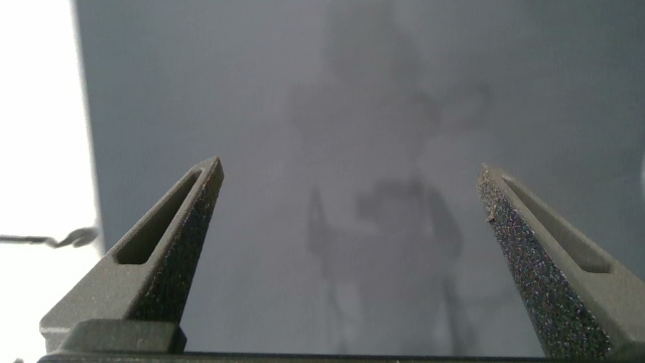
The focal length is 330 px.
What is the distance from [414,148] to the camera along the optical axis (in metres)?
0.293

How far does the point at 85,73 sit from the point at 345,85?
0.953ft

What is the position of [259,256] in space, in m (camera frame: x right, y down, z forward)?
(-0.061, 0.074, 0.320)

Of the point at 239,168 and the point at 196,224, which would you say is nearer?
the point at 196,224

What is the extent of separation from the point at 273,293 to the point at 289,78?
8.25 inches

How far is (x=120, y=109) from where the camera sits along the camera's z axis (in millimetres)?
349

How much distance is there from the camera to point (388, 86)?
0.977ft

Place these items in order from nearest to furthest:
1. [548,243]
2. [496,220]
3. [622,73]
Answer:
[548,243] → [496,220] → [622,73]

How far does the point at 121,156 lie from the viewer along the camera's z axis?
34.8 cm

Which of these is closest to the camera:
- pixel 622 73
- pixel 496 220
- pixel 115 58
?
pixel 496 220

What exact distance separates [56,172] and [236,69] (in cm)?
23.8

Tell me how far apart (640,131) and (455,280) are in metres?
0.189

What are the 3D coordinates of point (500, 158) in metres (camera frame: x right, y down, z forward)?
(0.152, -0.019, 0.279)

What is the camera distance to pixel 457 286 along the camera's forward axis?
286mm

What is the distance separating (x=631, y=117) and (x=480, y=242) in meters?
0.153

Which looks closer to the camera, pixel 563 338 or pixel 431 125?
pixel 563 338

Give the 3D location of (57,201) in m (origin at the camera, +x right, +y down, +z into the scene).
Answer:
(-0.296, 0.022, 0.362)

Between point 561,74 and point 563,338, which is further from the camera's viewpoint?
point 561,74

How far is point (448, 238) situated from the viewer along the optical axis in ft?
0.943

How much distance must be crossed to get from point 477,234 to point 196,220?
25.5 centimetres

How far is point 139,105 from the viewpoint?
0.345 metres

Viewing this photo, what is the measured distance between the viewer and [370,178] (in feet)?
0.986

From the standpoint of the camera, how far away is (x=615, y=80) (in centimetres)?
26.2
